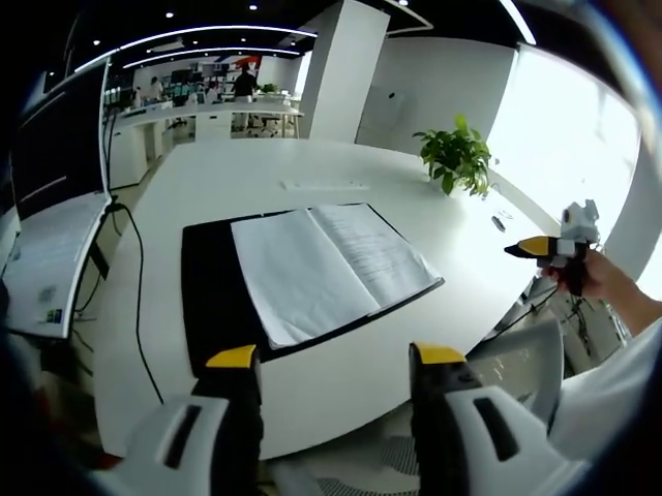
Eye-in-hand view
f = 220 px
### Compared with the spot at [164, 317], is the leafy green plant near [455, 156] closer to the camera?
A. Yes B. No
B

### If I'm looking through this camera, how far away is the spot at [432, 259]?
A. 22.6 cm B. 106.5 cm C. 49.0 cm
C

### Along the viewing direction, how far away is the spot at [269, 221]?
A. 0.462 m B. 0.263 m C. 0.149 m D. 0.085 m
A

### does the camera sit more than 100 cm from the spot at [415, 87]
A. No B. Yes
B

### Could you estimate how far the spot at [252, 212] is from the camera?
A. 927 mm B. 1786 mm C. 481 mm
C

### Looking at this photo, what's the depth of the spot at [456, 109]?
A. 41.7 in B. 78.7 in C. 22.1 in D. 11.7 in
B

